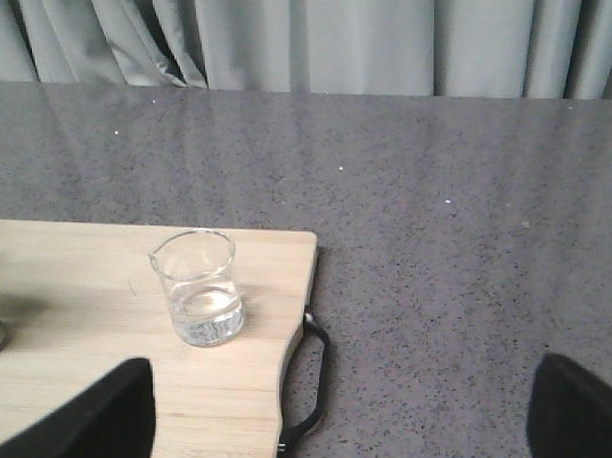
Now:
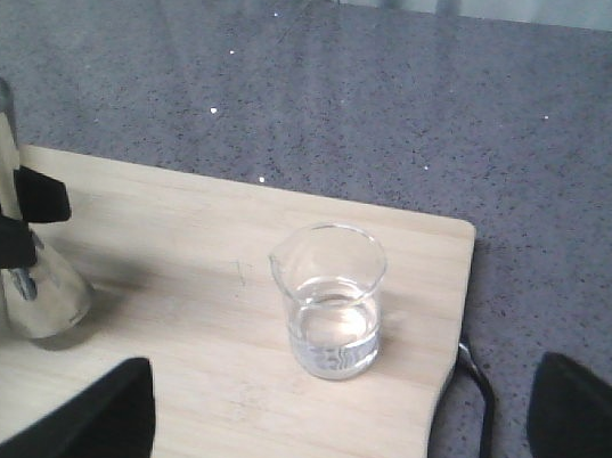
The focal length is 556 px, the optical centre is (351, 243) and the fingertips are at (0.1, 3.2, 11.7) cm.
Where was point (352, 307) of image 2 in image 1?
[218, 291]
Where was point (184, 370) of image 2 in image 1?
[90, 357]
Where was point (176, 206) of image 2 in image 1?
[73, 248]
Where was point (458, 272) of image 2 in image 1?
[303, 266]
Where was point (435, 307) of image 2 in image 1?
[286, 290]
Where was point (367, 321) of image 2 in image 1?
[230, 299]
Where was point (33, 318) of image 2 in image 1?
out of view
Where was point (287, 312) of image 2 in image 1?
[169, 306]
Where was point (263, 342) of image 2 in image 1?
[153, 330]
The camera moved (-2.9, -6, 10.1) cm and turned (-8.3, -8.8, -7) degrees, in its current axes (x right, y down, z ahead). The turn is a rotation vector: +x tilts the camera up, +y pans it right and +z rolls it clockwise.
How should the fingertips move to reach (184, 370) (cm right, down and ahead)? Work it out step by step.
Match in image 1: (90, 357)
Lens distortion: small
Without the rotation = (90, 357) rotated by (8.3, 8.8, 7) degrees = (185, 246)
Parallax in y = 246 − 370 = -124 px
Pixels from centre = 246 − 243 = 3 px
Depth = (focal length × move down − pixels from centre × move ahead) / parallax = (556 × (-6) − 3 × 10.1) / (-124) = (-3336 − 30.3) / (-124) = -3366.3 / (-124) = 27.1 cm
Right of the camera = (x − centre x) × depth / focal length = (184 − 351) × 27.1 / 556 = -8.1 cm
Down from the camera = (y − centre y) × depth / focal length = (370 − 243) × 27.1 / 556 = 6.2 cm
Offset = (right, down, depth) − fingertips = (-8.1, 6.2, 27.1) − (0.1, 3.2, 11.7) = (-8.2, 3.0, 15.4) cm
Would the fingertips close on that exact spot? no
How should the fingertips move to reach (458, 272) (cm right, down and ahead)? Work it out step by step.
Match in image 1: (303, 266)
Lens distortion: small
Without the rotation = (303, 266) rotated by (8.3, 8.8, 7) degrees = (391, 184)
Parallax in y = 184 − 272 = -88 px
Pixels from centre = 184 − 243 = -59 px
Depth = (focal length × move down − pixels from centre × move ahead) / parallax = (556 × (-6) − (-59) × 10.1) / (-88) = (-3336 − (-595.9)) / (-88) = -2740.1 / (-88) = 31.1 cm
Right of the camera = (x − centre x) × depth / focal length = (458 − 351) × 31.1 / 556 = 6.0 cm
Down from the camera = (y − centre y) × depth / focal length = (272 − 243) × 31.1 / 556 = 1.6 cm
Offset = (right, down, depth) − fingertips = (6.0, 1.6, 31.1) − (0.1, 3.2, 11.7) = (5.9, -1.6, 19.4) cm
Would the fingertips close on that exact spot? no
